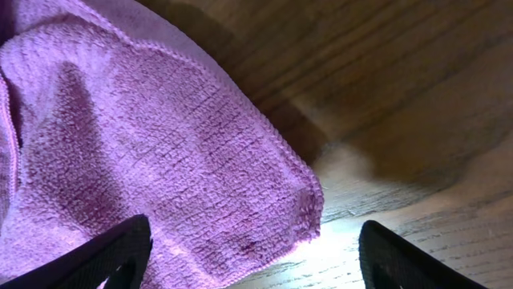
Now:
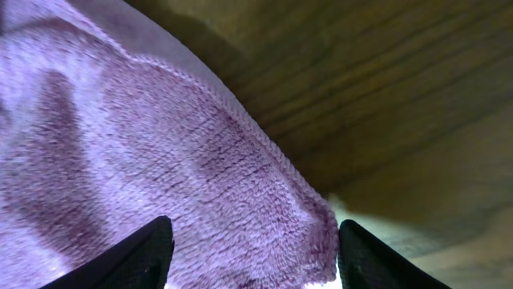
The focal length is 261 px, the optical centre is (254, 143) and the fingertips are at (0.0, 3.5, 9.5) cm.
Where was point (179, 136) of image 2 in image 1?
[183, 115]
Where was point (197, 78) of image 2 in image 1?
[194, 59]
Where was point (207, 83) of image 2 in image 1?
[202, 63]
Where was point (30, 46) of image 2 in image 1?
[43, 41]
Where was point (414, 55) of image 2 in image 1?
[388, 24]
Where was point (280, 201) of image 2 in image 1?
[273, 169]
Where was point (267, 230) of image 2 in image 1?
[264, 196]
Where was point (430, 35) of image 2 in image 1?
[400, 5]
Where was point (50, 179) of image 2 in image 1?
[68, 158]
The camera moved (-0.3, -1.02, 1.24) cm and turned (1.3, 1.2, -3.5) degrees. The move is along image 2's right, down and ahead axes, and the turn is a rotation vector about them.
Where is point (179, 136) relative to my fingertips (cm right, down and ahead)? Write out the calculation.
In image 1: (183, 115)
Lens distortion: small
Without the rotation = (183, 115) rotated by (-1.3, -1.2, 3.5) degrees = (179, 116)
Shift in y = 116 - 136 = -20 px
Pixels from centre = 116 - 143 = -27 px
Depth = (focal length · move down - pixels from centre · move ahead) / shift = (261 · (-1.02) - (-27) · 1.24) / (-20) = (-266.22 - (-33.48)) / (-20) = -232.74 / (-20) = 11.6 cm
Right of the camera = (x - centre x) · depth / focal length = (179 - 254) · 11.6 / 261 = -3.3 cm
Down from the camera = (y - centre y) · depth / focal length = (136 - 143) · 11.6 / 261 = -0.3 cm
Offset = (right, down, depth) - fingertips = (-3.3, -0.3, 11.6) - (0.0, 3.5, 9.5) = (-3.3, -3.8, 2.1) cm
Between the fingers? no
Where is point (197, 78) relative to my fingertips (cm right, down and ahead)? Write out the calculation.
In image 1: (194, 59)
Lens distortion: small
Without the rotation = (194, 59) rotated by (-1.3, -1.2, 3.5) degrees = (194, 61)
Shift in y = 61 - 78 = -17 px
Pixels from centre = 61 - 143 = -82 px
Depth = (focal length · move down - pixels from centre · move ahead) / shift = (261 · (-1.02) - (-82) · 1.24) / (-17) = (-266.22 - (-101.68)) / (-17) = -164.54 / (-17) = 9.7 cm
Right of the camera = (x - centre x) · depth / focal length = (197 - 254) · 9.7 / 261 = -2.1 cm
Down from the camera = (y - centre y) · depth / focal length = (78 - 143) · 9.7 / 261 = -2.4 cm
Offset = (right, down, depth) - fingertips = (-2.1, -2.4, 9.7) - (0.0, 3.5, 9.5) = (-2.1, -5.9, 0.2) cm
Between the fingers? no
